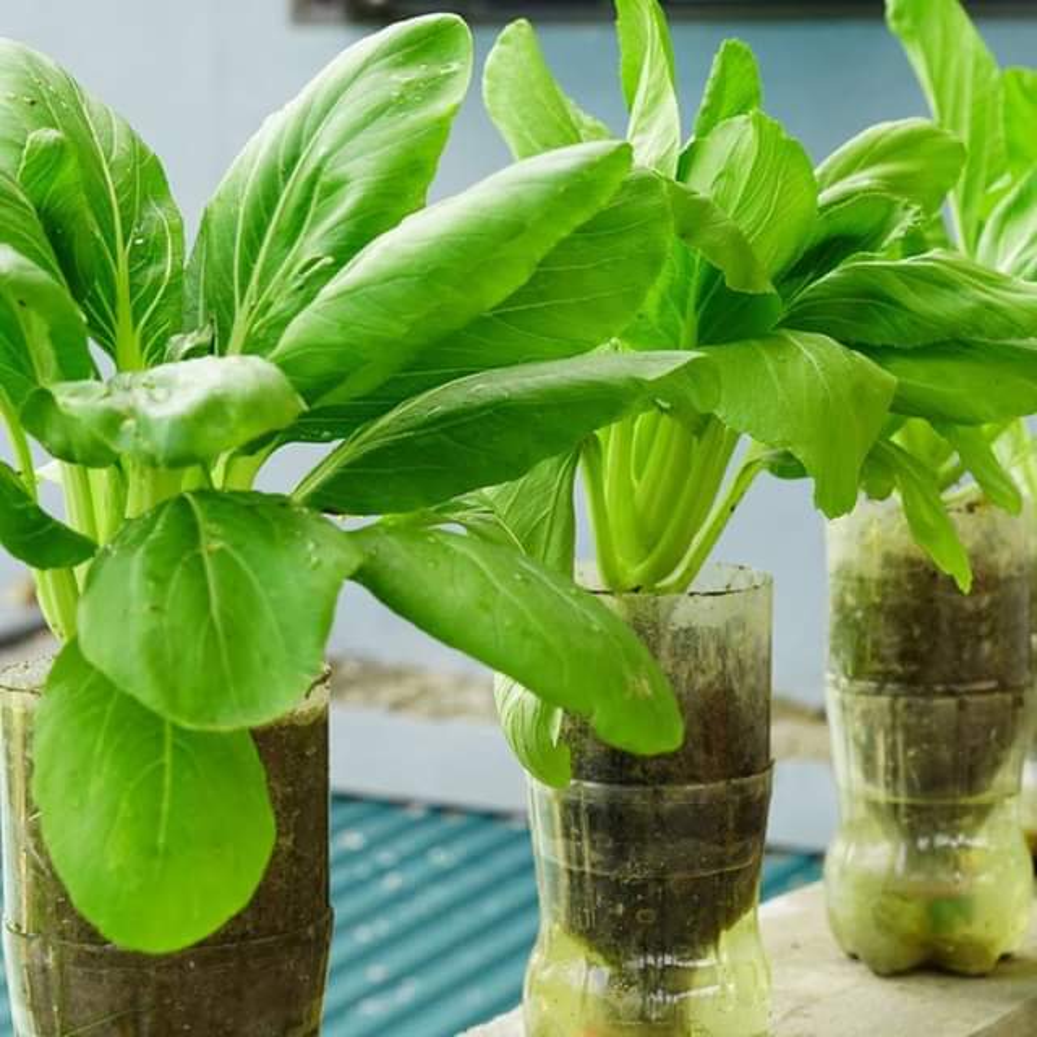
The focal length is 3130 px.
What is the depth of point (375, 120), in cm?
103.4
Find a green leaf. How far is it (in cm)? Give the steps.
Location: (496, 430)
Opposite edges: (295, 495), (707, 365)
Apparent size = sqrt((707 - 295)**2 + (495 - 365)**2) = 432 px
Physical size ~ 14.0 cm
Distance from the camera = focal length * physical size / apparent size = 3130 * 14.0 / 432 = 101.4 cm
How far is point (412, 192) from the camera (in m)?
1.033
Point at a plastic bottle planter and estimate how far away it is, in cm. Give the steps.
Location: (929, 746)
Opposite edges: (896, 506), (935, 966)
Apparent size = sqrt((935 - 896)**2 + (966 - 506)**2) = 462 px
Physical size ~ 19.9 cm
Distance from the camera = focal length * physical size / apparent size = 3130 * 19.9 / 462 = 134.8 cm
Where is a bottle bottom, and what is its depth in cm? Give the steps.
Location: (648, 989)
Opposite edges: (525, 995), (768, 985)
Apparent size = sqrt((768 - 525)**2 + (995 - 985)**2) = 243 px
Physical size ~ 9.0 cm
Distance from the camera = focal length * physical size / apparent size = 3130 * 9.0 / 243 = 115.9 cm
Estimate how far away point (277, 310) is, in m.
1.027
